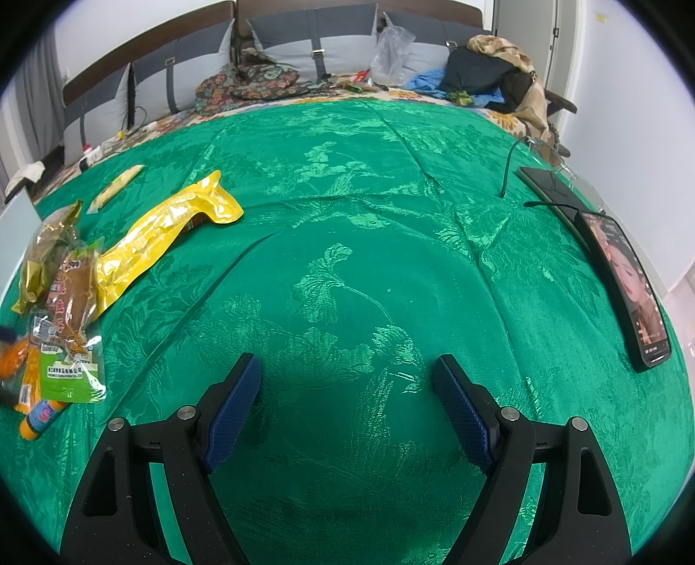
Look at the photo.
The estimated depth of the spot at column 485, row 416 from the camera is 6.9 cm.
The spot at column 352, row 70 sits 89.0 cm from the camera.
Of the spot at column 266, row 433 and the spot at column 366, row 343, the one with the larger depth is the spot at column 366, row 343.
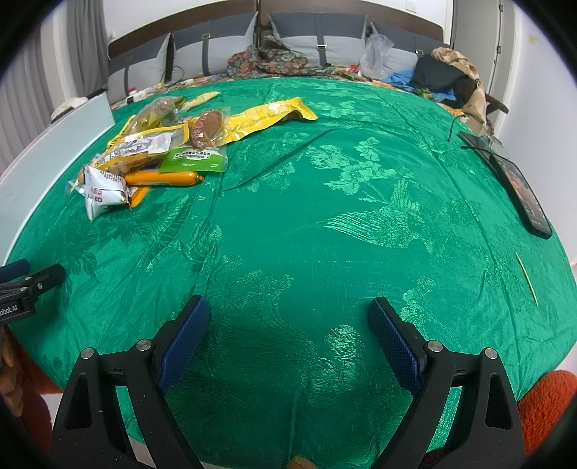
The estimated depth of the spot at column 328, row 177 from the camera is 19.4 cm.
The spot at column 356, row 137 sits 24.9 cm from the camera.
Of the spot at column 277, row 93 and the spot at column 151, row 175, the one with the larger depth is the spot at column 277, row 93.
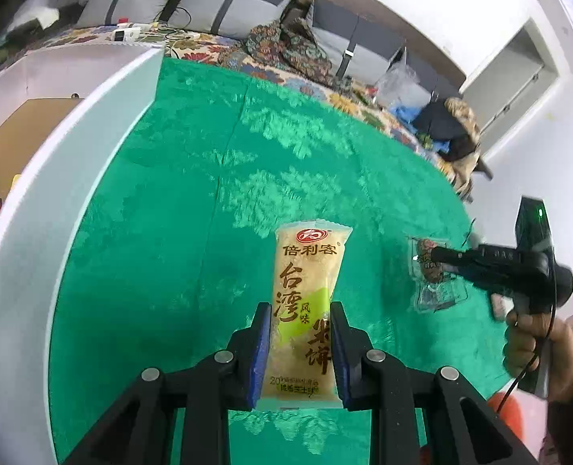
The estimated depth of the spot at column 339, row 98 from the camera is 91.7 cm.
The spot at column 309, row 433 sits 16.8 cm from the camera.
Of the spot at column 113, row 371 and the spot at column 393, row 207, the one with the larger depth is the spot at column 393, row 207.
